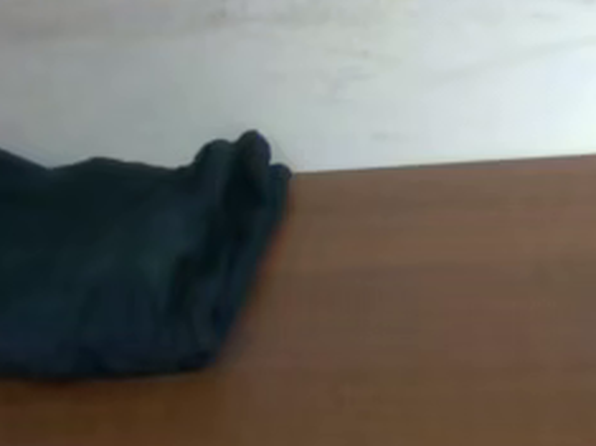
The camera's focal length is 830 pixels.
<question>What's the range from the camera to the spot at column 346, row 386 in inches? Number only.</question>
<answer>16.0</answer>
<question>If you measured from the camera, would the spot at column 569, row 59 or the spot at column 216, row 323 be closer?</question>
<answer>spot at column 216, row 323</answer>
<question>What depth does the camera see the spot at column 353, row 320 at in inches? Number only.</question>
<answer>18.0</answer>
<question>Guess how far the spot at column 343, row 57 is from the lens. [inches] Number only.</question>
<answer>23.7</answer>
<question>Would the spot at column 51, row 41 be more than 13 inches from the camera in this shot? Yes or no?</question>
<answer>yes</answer>
